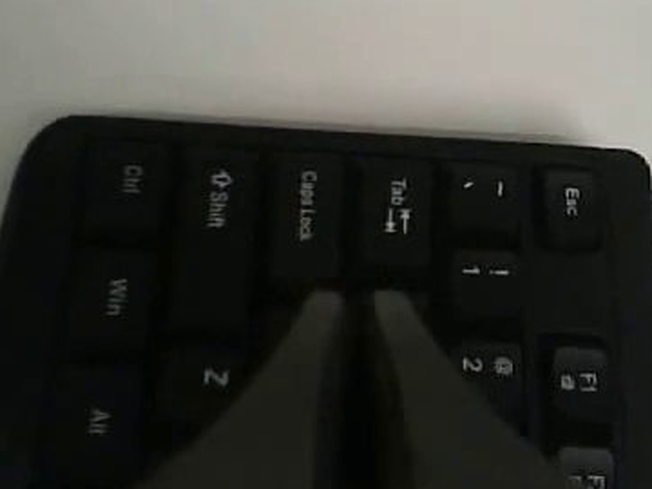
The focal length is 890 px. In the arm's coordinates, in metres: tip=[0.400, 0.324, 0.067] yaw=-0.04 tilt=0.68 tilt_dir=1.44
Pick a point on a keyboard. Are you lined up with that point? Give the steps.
Keyboard: pixel (158, 243)
Going straight down, the gripper lands at: (320, 421)
Error right in the image ~ -0.034 m
Error up in the image ~ 0.034 m
Image right, in the arm's axes = (cos(yaw), sin(yaw)) = (cos(-0.04), sin(-0.04)) = (0.999, -0.040)
Image up, in the arm's axes = (-sin(yaw), cos(yaw)) = (0.040, 0.999)
Move = error right * image right + error up * image up = -0.034 * (0.999, -0.040) + 0.034 * (0.040, 0.999) = (-0.033, 0.035) m
Target = tip + move = (0.400, 0.324) + (-0.033, 0.035) = (0.367, 0.359) m
Distance to move = sqrt((-0.033)**2 + 0.035**2) = 0.048 m
Lined up (within 0.02 m)? 0.048 >= 0.02, so no
